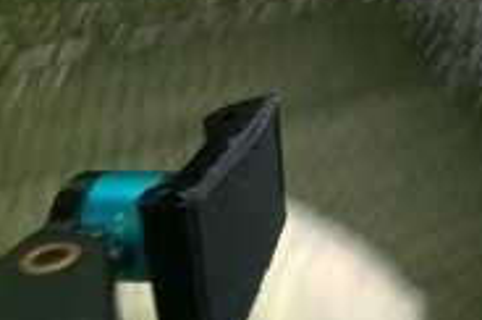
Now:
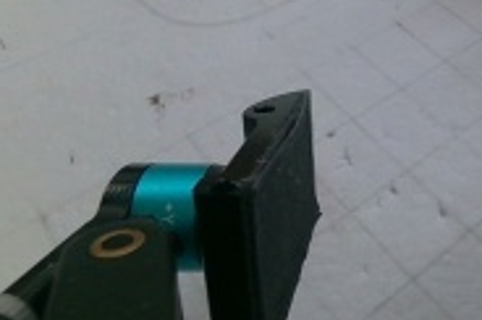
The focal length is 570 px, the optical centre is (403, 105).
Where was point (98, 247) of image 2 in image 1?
on the gripper
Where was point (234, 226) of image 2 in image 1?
on the gripper
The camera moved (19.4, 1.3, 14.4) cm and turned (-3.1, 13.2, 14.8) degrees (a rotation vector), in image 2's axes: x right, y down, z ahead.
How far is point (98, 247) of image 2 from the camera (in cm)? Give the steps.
Same point in image 1: it moves with the camera, so can't triangulate
Depth: about 6.4 cm
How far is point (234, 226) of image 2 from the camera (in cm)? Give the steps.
Same point in image 1: it moves with the camera, so can't triangulate
Depth: about 7.0 cm
